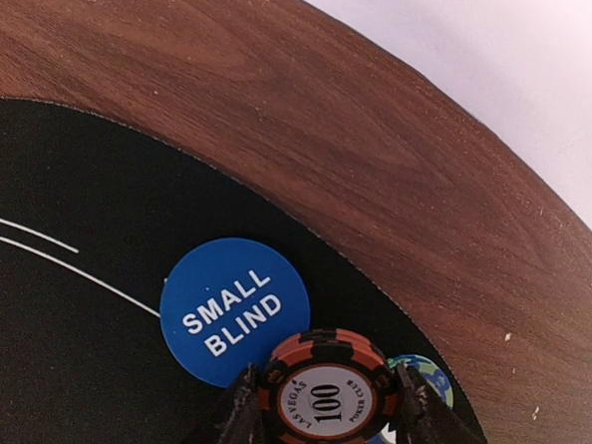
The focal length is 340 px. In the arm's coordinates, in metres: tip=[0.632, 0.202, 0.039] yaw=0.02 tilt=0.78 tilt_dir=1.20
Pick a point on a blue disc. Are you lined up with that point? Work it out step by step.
Blue disc: pixel (233, 296)
Where the gripper would land if lowered straight down: (329, 383)
Error right in the image ~ -0.028 m
Error up in the image ~ 0.028 m
Image right, in the arm's axes = (cos(yaw), sin(yaw)) = (cos(0.02), sin(0.02)) = (1.000, 0.020)
Image up, in the arm's axes = (-sin(yaw), cos(yaw)) = (-0.020, 1.000)
Move = error right * image right + error up * image up = -0.028 * (1.000, 0.020) + 0.028 * (-0.020, 1.000) = (-0.029, 0.027) m
Target = tip + move = (0.632, 0.202) + (-0.029, 0.027) = (0.603, 0.229) m
Distance to move = sqrt((-0.029)**2 + 0.027**2) = 0.040 m
Lined up (within 0.02 m)? 0.040 >= 0.02, so no
